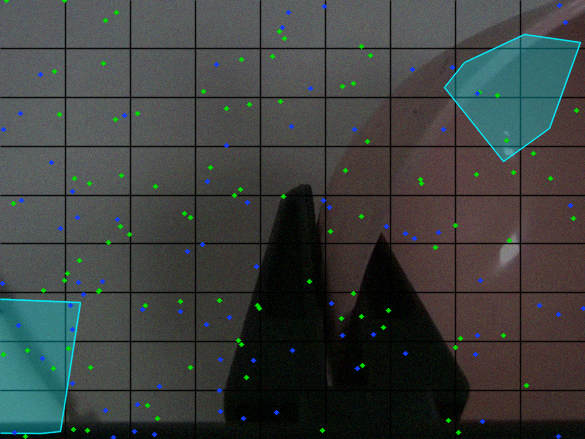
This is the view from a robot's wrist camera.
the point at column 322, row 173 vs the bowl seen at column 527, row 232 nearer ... The bowl seen at column 527, row 232.
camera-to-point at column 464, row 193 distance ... 154 millimeters.
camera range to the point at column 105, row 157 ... 193 millimeters.
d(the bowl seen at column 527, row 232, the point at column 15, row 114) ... 230 millimeters.
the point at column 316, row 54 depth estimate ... 237 millimeters.
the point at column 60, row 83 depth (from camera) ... 193 millimeters.
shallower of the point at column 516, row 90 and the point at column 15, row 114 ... The point at column 516, row 90.
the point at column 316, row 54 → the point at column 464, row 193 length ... 131 millimeters.
